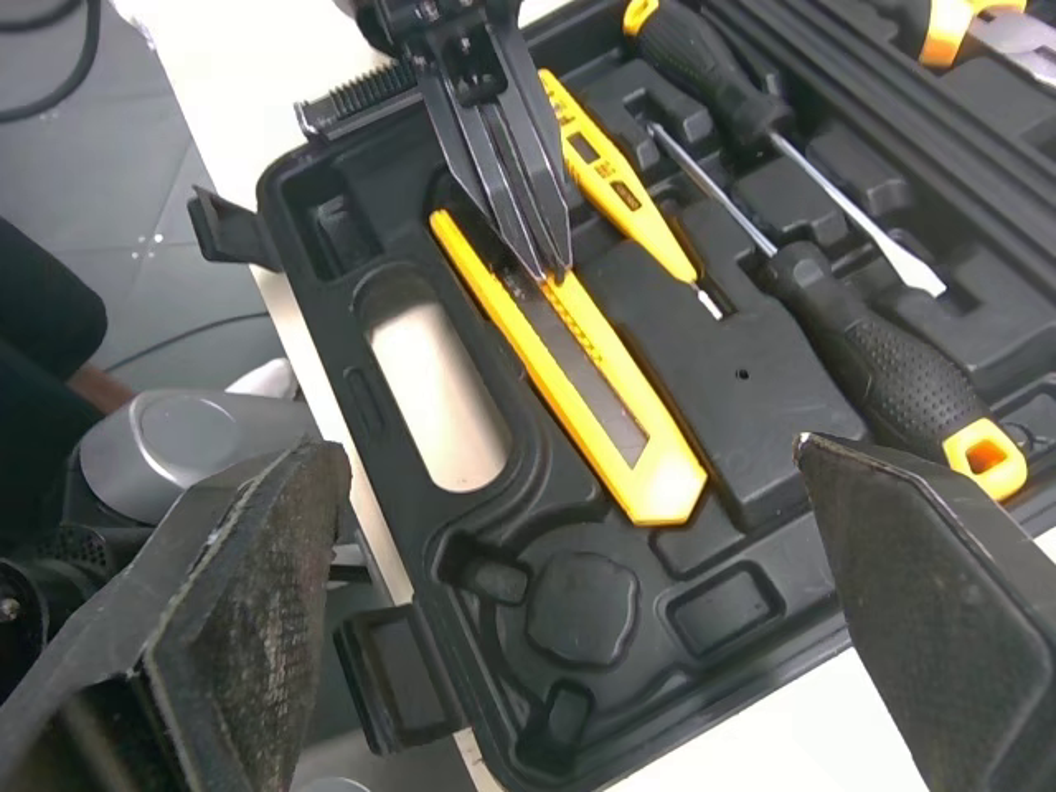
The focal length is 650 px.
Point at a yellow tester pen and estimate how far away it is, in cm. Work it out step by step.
Position in the image: (622, 169)
Edge pixels: (591, 198), (631, 166)
Size in pixels = sqrt((631 - 591)^2 + (198 - 166)^2) = 51 px
True size: about 1.7 cm
Distance from the camera = focal length * true size / size in pixels = 650 * 1.7 / 51 = 21.7 cm
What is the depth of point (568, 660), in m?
0.150
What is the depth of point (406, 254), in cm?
20.8
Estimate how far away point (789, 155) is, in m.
0.197
